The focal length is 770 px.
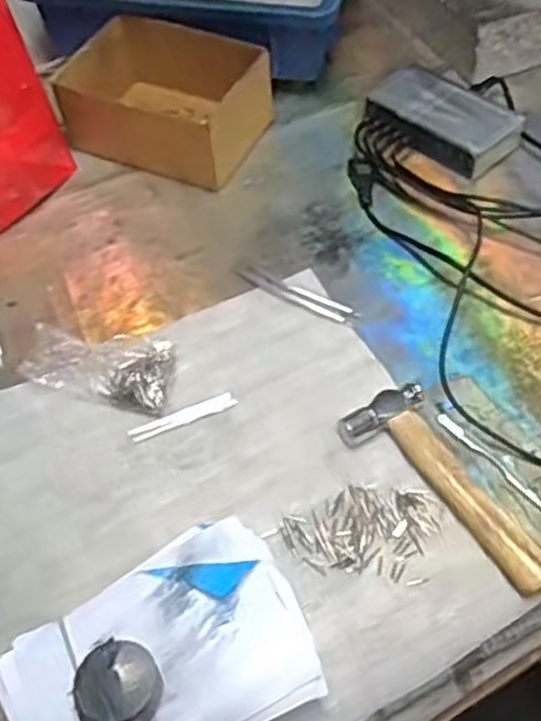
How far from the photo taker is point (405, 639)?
421mm

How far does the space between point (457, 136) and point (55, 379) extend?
1.243 ft

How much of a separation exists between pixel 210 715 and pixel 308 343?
0.855 feet

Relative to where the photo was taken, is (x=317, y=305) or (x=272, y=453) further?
(x=317, y=305)

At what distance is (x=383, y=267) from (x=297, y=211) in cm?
9.2

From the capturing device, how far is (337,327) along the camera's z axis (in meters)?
0.56

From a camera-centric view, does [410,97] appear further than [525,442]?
Yes

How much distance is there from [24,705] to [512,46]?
0.66 metres

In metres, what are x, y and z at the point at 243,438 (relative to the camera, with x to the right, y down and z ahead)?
(-0.017, 0.051, 0.507)

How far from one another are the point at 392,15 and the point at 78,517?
60.6 cm

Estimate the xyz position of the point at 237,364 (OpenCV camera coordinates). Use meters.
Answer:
(-0.023, 0.003, 0.539)

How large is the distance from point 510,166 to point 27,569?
489mm

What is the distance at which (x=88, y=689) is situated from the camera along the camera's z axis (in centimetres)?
36.1

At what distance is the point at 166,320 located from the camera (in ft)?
1.85

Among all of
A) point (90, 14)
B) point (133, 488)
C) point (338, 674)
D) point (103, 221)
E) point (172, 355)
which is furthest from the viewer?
point (90, 14)

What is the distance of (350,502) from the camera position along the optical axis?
1.561ft

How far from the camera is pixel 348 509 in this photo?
47.3cm

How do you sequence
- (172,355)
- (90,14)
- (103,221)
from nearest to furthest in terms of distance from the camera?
(172,355)
(103,221)
(90,14)

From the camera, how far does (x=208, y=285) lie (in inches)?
23.04

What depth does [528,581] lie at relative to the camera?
0.43 m

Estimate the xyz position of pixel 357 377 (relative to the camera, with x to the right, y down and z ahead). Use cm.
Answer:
(6.0, 1.2, 53.0)

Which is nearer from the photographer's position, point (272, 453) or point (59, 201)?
point (272, 453)

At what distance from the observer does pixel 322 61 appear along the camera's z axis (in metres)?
0.73
